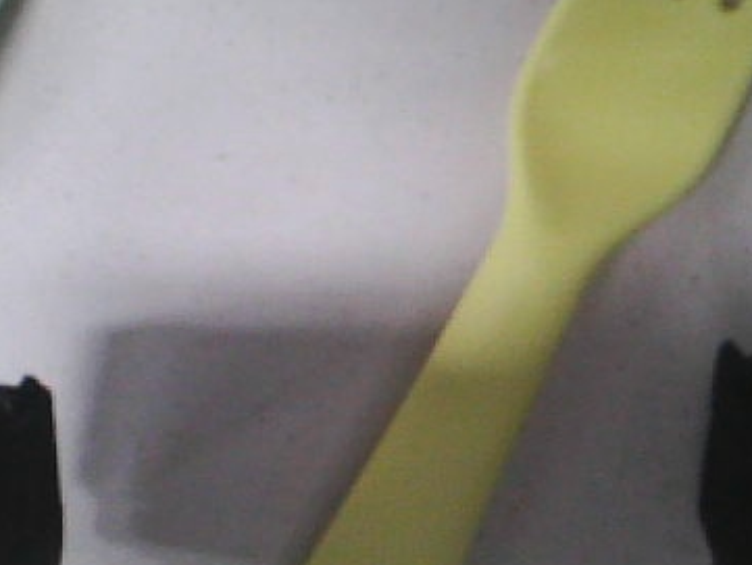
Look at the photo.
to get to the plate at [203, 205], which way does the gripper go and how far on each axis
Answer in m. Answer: 0.024 m left / 0.017 m up / 0.031 m forward
